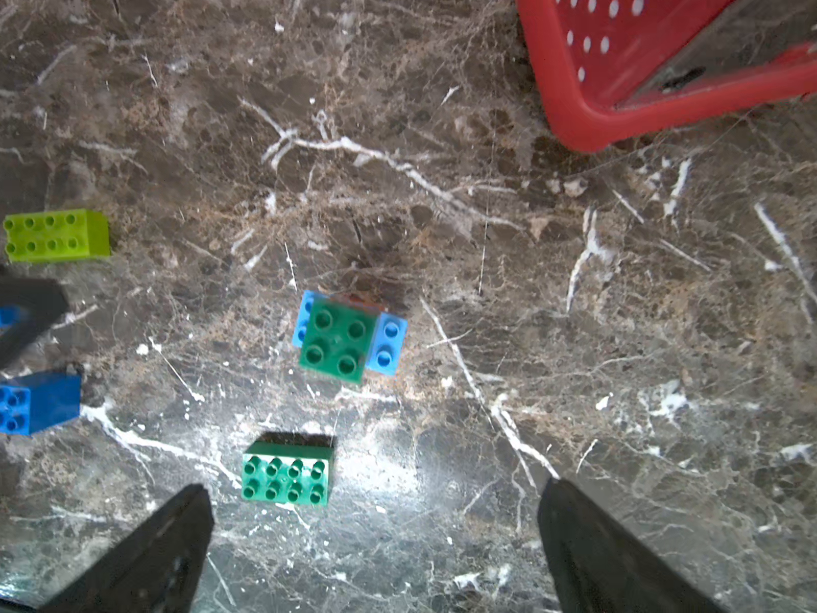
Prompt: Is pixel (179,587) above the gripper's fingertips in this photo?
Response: No.

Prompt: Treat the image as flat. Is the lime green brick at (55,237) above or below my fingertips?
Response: Above.

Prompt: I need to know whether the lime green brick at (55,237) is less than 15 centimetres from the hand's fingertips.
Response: No.

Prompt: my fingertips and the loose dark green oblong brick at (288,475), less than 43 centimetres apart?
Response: Yes.

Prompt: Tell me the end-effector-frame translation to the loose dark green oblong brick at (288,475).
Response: 6.5 centimetres left; 12.3 centimetres down; 10.5 centimetres forward.

